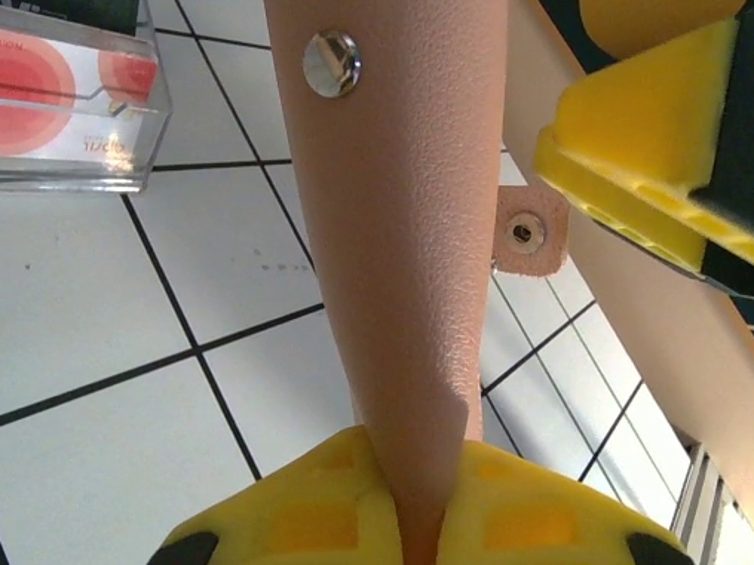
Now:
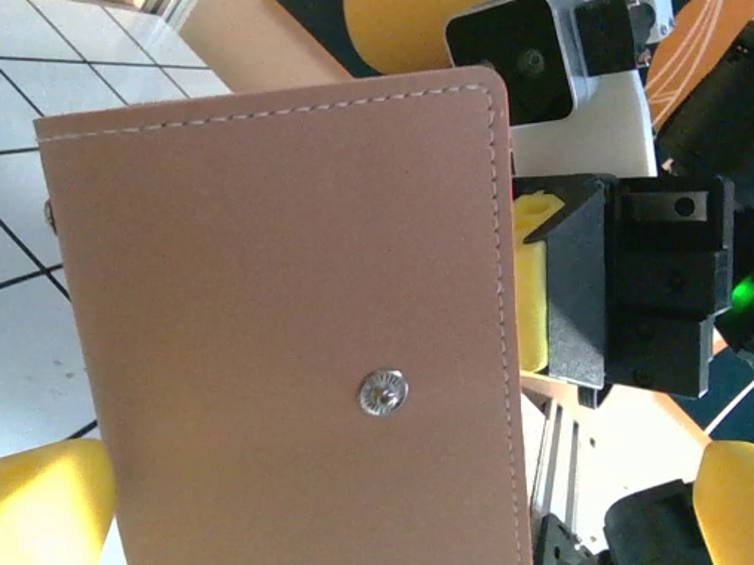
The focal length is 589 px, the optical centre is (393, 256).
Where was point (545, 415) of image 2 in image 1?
[690, 459]
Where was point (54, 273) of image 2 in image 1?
[266, 167]
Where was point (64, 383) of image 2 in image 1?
[261, 273]
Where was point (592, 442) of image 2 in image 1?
[736, 505]
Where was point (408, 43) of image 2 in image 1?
[644, 25]
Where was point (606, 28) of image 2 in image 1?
moved
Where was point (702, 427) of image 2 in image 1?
out of view
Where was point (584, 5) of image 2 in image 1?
moved
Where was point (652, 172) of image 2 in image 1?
out of view
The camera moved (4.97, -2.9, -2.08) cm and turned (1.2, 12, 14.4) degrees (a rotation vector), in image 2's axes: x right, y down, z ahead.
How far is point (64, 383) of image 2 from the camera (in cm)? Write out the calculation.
Same point in image 1: (261, 273)
Lens distortion: small
Without the rotation = (261, 273) rotated by (-1.2, -12, -14.4) degrees = (135, 338)
Disparity in x = 135 − 64 = 71 px
Pixels from centre = 135 − 393 = -258 px
Depth = (focal length × move right − pixels from centre × move ahead) ÷ disparity = (589 × 4.97 − (-258) × (-2.08)) ÷ 71 = (2927.33 − 536.64) ÷ 71 = 2390.69 ÷ 71 = 33.7 cm
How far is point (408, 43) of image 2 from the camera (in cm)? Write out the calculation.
Same point in image 1: (644, 25)
Lens distortion: small
Without the rotation = (644, 25) rotated by (-1.2, -12, -14.4) degrees = (450, 14)
Disparity in x = 450 − 408 = 42 px
Pixels from centre = 450 − 393 = 57 px
Depth = (focal length × move right − pixels from centre × move ahead) ÷ disparity = (589 × 4.97 − 57 × (-2.08)) ÷ 42 = (2927.33 − (-118.56)) ÷ 42 = 3045.89 ÷ 42 = 72.5 cm
